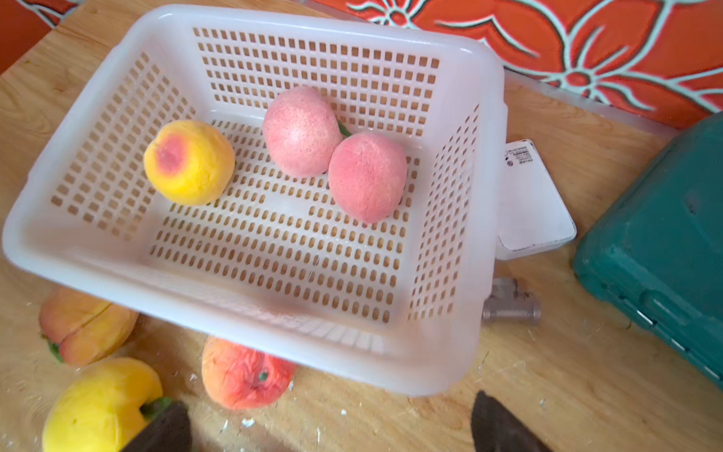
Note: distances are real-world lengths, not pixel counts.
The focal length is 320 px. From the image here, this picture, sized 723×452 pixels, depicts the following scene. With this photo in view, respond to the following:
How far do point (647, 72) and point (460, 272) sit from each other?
33.0 cm

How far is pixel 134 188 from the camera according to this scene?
314 millimetres

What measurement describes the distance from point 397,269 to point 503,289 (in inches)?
3.64

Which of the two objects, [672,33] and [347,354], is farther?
[672,33]

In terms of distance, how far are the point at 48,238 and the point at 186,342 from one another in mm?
138

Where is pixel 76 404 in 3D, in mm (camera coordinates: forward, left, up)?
(206, 202, -118)

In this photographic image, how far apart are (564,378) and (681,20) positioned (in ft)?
1.051

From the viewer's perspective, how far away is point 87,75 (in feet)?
1.395

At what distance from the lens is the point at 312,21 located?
29.7cm

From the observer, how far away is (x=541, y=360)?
0.940 ft

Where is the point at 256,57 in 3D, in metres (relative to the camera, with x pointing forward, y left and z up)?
(0.328, 0.110, 0.163)

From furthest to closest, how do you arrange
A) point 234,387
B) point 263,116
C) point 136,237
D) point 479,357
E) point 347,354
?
1. point 263,116
2. point 136,237
3. point 479,357
4. point 234,387
5. point 347,354

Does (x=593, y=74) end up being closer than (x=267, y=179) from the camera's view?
No

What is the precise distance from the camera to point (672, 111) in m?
0.384

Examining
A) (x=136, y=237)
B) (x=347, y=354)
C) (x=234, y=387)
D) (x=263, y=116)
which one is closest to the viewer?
(x=347, y=354)

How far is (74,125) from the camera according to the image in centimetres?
25.9

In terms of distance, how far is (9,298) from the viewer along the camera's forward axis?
304 mm

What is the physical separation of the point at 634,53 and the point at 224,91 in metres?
0.439

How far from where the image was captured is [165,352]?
0.286 metres

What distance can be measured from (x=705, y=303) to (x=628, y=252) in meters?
0.053

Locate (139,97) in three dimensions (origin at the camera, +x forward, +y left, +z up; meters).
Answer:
(0.312, 0.229, 0.123)

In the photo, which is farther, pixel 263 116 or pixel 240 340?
pixel 263 116

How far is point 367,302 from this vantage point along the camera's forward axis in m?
0.299
